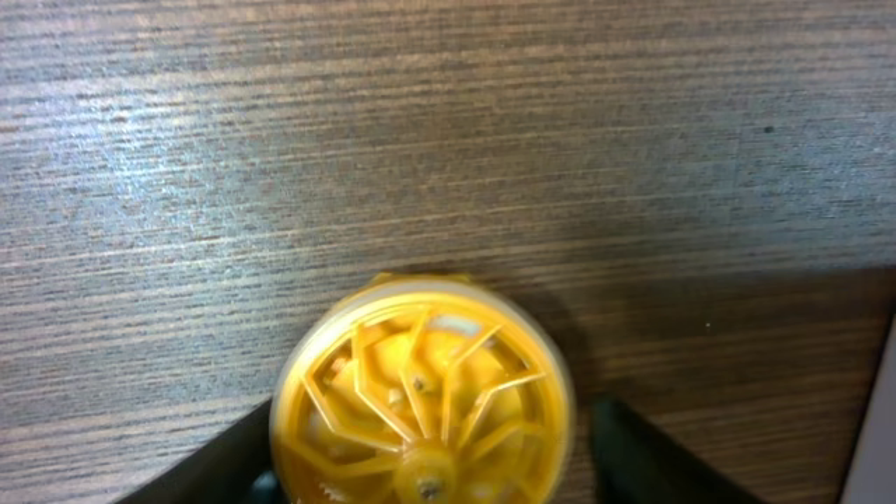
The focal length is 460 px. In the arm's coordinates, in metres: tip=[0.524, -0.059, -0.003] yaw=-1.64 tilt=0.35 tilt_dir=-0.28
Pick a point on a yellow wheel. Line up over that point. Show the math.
Yellow wheel: at (419, 371)
Going straight down, the gripper lands at: (443, 414)
Error right in the image ≈ -0.005 m
Error up in the image ≈ 0.016 m
Image right, in the arm's axes = (cos(yaw), sin(yaw)) = (cos(-1.64), sin(-1.64)) = (-0.069, -0.998)
Image up, in the arm's axes = (-sin(yaw), cos(yaw)) = (0.998, -0.069)
Move = error right × image right + error up × image up = -0.005 × (-0.069, -0.998) + 0.016 × (0.998, -0.069) = (0.016, 0.004) m
New position = tip + move = (0.524, -0.059) + (0.016, 0.004) = (0.540, -0.055) m
Length of the move = √(0.016² + 0.004²) = 0.016 m
Already lined up (within 0.02 m)? 0.016 < 0.02, so yes
